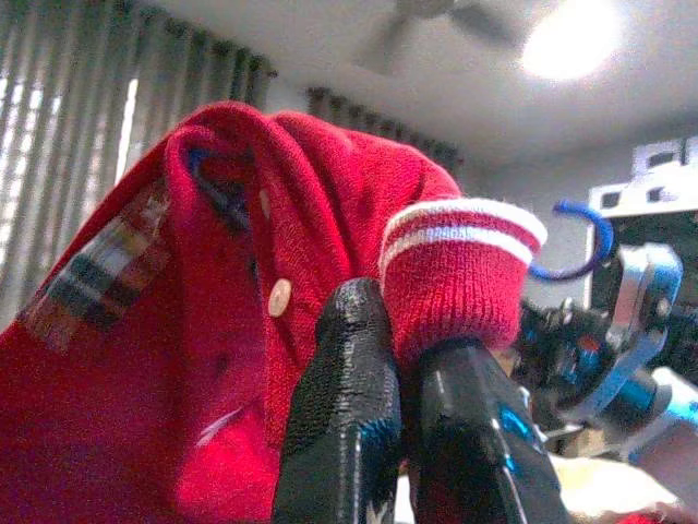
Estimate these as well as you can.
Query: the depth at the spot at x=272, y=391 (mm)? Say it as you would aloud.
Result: One hundred three millimetres.
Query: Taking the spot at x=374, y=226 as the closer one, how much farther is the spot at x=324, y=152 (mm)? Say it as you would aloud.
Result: Twenty-one millimetres.
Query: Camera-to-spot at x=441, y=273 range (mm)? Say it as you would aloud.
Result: Seventy millimetres.
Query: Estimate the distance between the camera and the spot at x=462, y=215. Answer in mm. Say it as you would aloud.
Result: Seventy-three millimetres.
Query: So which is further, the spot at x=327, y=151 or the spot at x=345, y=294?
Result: The spot at x=327, y=151.
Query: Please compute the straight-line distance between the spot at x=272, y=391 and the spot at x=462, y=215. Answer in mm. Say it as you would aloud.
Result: Sixty millimetres.
